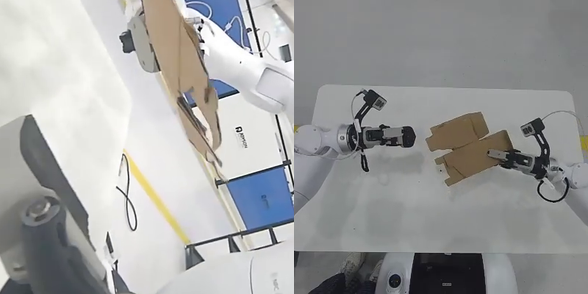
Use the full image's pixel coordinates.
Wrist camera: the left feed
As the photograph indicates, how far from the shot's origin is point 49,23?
1.721ft

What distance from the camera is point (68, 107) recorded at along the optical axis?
51.9 cm

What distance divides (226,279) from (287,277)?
0.108 m

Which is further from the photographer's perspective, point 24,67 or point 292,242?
point 292,242

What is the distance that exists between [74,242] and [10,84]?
1.222 ft

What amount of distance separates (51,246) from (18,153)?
0.097 feet

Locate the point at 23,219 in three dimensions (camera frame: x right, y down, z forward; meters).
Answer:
(-0.030, 0.018, 0.084)

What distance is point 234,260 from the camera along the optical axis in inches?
21.42

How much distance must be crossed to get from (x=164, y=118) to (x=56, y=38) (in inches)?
103.51

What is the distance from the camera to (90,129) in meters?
0.567

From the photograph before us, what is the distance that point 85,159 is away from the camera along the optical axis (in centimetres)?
53.1

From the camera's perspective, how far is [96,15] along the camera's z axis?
2.295 metres

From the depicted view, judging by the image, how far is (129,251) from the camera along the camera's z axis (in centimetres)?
182.6

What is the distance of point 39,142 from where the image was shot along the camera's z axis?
4.04 inches

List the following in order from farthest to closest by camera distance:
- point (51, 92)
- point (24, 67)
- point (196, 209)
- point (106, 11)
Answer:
point (196, 209) > point (106, 11) > point (51, 92) > point (24, 67)

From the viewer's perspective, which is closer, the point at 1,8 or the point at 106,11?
the point at 1,8

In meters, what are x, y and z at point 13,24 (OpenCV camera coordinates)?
(-0.180, -0.166, 0.442)

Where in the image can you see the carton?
[175, 48]
